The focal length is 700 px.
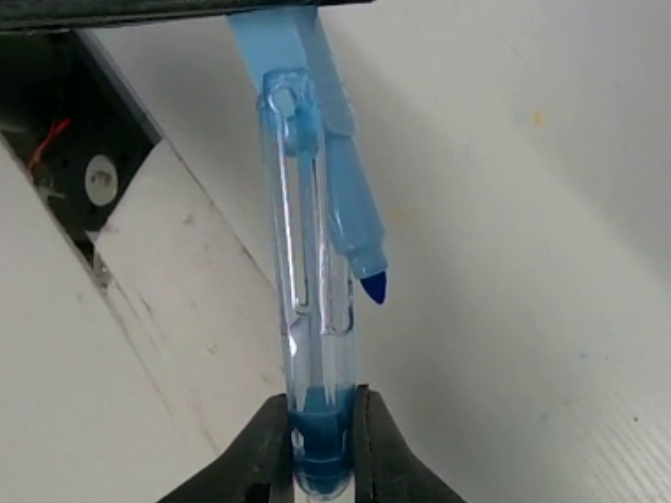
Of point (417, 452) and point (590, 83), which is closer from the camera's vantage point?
point (590, 83)

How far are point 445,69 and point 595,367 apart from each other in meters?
0.133

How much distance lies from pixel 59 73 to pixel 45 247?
0.112 meters

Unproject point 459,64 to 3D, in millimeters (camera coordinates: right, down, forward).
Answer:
(50, -75, 288)

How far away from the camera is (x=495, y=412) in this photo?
0.279 meters

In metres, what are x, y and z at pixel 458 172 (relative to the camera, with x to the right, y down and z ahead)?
(0.050, -0.032, 0.288)

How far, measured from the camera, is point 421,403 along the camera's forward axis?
0.299 meters

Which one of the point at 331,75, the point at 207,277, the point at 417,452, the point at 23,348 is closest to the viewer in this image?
the point at 331,75

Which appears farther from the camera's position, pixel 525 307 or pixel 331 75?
pixel 525 307

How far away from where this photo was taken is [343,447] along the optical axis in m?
0.135

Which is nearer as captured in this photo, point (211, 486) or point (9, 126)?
point (211, 486)

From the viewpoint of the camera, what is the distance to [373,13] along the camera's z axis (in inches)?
12.29

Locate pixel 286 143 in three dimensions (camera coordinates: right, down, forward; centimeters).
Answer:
(-0.8, -1.9, 12.5)

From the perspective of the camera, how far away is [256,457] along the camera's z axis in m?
0.102

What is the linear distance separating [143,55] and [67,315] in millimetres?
170

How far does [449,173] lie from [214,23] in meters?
0.156

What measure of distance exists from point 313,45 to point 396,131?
181 millimetres

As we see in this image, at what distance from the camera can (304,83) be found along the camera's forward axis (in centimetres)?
12.5

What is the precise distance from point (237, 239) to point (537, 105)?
0.163m

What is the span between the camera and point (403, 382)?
0.304 m

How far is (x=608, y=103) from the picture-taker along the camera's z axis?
0.835 feet

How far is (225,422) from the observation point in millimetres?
367

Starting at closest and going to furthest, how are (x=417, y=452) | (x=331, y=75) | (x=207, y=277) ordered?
(x=331, y=75) → (x=417, y=452) → (x=207, y=277)
